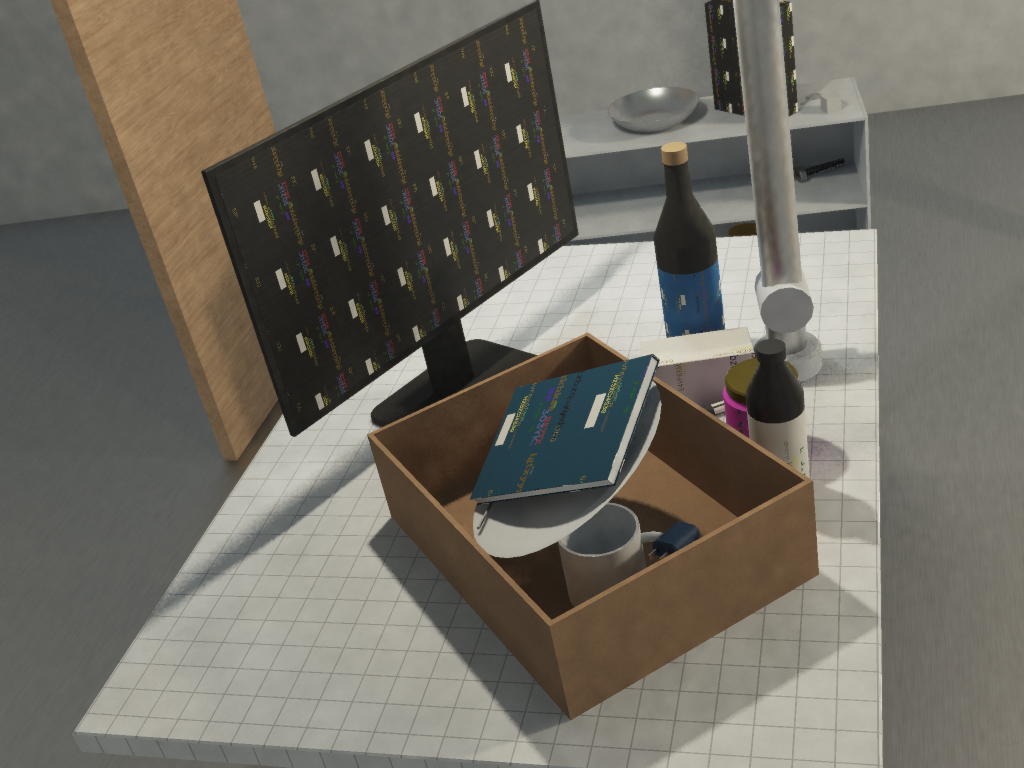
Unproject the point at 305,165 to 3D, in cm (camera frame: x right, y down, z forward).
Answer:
(-22.7, -24.0, 135.6)

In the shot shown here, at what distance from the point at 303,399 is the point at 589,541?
38.2 centimetres

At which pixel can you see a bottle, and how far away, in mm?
(686, 254), 1495 mm

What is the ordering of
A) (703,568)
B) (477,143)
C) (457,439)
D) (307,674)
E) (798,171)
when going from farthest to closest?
(798,171)
(477,143)
(457,439)
(307,674)
(703,568)

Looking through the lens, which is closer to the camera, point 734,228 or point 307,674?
point 307,674

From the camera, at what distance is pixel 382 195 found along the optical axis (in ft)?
4.765

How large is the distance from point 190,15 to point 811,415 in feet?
6.120

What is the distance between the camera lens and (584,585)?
1.230 meters

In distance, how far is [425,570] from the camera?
1364 mm

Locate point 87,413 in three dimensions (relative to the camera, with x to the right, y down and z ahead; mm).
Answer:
(-1106, 77, 3220)

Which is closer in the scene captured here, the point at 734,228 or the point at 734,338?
the point at 734,338

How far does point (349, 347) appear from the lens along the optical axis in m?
1.470

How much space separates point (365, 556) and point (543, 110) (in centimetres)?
63.7

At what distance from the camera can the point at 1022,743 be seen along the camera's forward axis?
185.5 cm

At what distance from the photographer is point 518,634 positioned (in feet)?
3.875

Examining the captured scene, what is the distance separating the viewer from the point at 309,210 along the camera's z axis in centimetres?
137.5

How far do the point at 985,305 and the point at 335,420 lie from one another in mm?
1827

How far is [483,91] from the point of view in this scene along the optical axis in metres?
1.538
